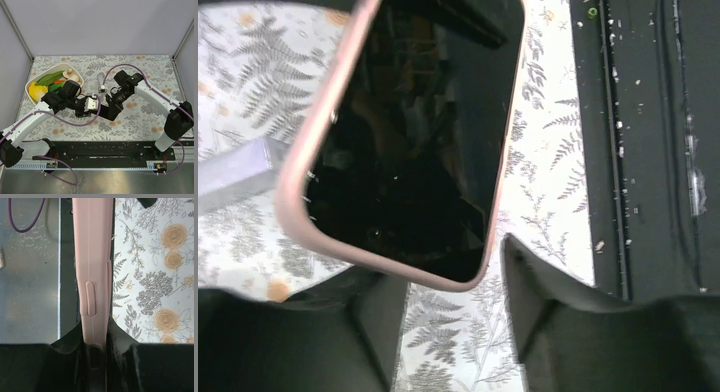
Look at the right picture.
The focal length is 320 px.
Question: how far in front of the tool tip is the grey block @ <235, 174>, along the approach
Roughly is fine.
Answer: Looks like 14 cm.

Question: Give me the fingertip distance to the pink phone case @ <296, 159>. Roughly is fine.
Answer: It's 9 cm.

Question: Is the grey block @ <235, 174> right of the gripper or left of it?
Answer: Left, judging by the image.

